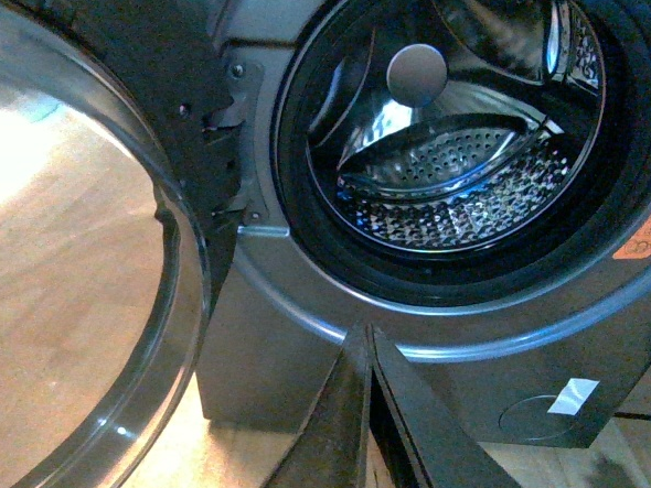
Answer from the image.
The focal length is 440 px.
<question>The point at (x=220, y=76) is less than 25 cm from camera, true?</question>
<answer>No.</answer>
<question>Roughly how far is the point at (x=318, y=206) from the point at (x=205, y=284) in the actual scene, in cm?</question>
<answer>About 22.5 cm.</answer>
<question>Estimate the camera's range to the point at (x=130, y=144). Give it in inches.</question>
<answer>About 8.6 in.</answer>
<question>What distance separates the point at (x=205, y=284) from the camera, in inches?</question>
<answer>About 11.5 in.</answer>
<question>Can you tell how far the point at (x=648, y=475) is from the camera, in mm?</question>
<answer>About 658 mm.</answer>
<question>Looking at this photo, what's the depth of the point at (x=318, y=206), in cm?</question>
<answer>About 49.3 cm.</answer>
